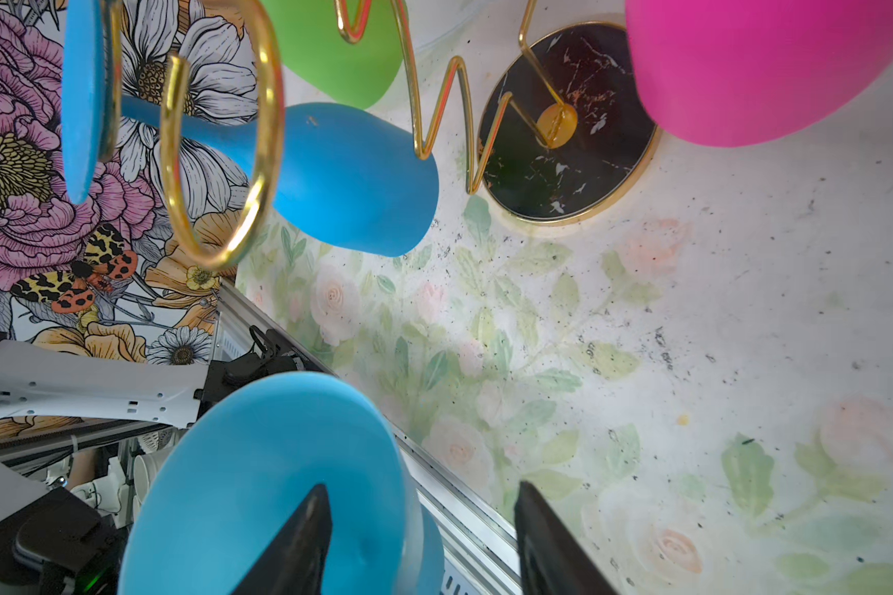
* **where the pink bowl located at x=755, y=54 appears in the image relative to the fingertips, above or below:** above
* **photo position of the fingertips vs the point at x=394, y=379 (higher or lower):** lower
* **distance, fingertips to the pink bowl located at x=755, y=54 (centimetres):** 14.9
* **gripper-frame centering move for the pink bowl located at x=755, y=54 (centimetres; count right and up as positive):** (9.4, 10.3)
